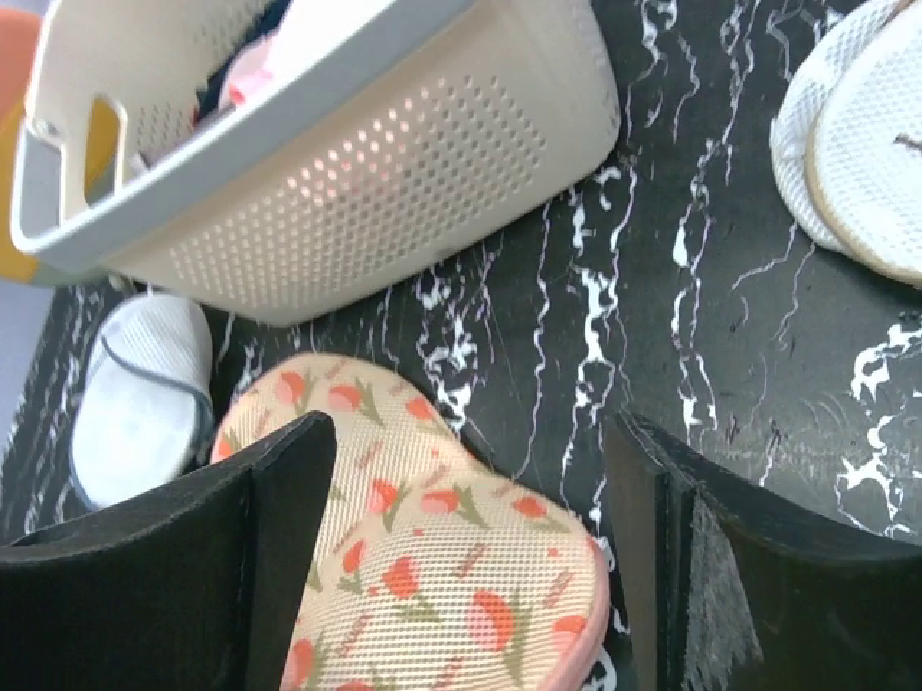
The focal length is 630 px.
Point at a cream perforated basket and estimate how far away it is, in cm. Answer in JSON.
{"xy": [444, 118], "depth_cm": 33.0}
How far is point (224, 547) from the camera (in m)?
0.085
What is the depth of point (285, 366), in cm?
45.5
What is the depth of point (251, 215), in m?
0.358
